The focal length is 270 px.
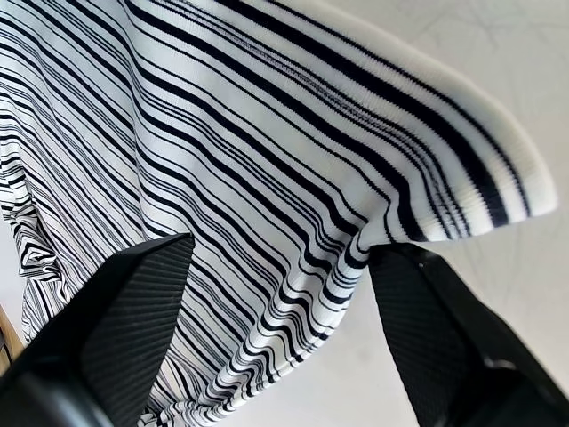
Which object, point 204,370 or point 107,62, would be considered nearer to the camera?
point 107,62

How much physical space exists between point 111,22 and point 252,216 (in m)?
0.12

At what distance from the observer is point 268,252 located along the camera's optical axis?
127 millimetres

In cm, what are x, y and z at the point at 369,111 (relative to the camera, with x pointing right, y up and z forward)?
(2.6, 3.6, 8.4)

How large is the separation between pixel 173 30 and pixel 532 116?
12.3 cm

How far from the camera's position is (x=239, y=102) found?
10.0 cm

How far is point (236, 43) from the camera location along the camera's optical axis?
10.0cm

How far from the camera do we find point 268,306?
5.23 inches

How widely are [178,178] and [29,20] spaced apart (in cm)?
15.2

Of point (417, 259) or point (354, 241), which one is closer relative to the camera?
point (417, 259)

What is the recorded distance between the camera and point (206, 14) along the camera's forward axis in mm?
103

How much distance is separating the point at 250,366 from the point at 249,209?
0.09 m

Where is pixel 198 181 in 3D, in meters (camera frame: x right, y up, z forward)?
(-0.043, 0.023, 0.133)

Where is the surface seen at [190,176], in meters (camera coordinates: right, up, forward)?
(-0.047, 0.026, 0.133)

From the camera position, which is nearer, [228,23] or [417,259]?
[417,259]

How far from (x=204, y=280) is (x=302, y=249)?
2.90 inches

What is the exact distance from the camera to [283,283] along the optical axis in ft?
0.41

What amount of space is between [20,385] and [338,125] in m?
0.10

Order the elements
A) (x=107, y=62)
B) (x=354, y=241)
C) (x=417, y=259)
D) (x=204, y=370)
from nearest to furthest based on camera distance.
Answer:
1. (x=417, y=259)
2. (x=354, y=241)
3. (x=107, y=62)
4. (x=204, y=370)

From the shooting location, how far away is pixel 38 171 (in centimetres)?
21.0

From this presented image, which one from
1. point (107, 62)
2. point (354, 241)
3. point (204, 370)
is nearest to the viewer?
point (354, 241)

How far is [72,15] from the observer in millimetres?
141

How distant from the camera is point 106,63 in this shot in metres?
0.13
